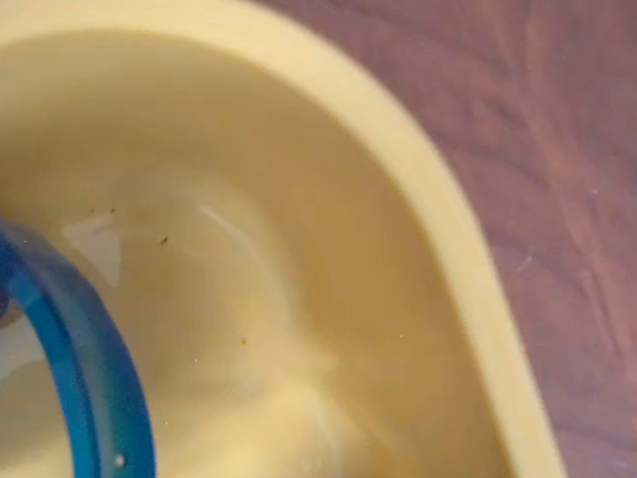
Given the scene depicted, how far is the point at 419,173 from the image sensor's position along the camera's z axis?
9.4 cm

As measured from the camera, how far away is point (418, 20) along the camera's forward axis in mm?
156

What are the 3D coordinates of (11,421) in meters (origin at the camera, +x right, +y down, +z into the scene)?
(-0.067, 0.037, 0.132)

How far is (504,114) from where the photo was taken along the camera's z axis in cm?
16.0

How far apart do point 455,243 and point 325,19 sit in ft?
0.237

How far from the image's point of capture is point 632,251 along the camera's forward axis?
167 mm

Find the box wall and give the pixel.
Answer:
[131, 6]

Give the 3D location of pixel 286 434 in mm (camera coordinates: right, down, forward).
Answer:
(-7, 41, 147)

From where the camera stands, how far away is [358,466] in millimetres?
150

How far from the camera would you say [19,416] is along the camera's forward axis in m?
0.133

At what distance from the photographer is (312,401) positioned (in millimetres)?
149

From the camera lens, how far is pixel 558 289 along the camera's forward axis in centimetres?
16.3

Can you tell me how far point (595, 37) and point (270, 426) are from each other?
0.102m
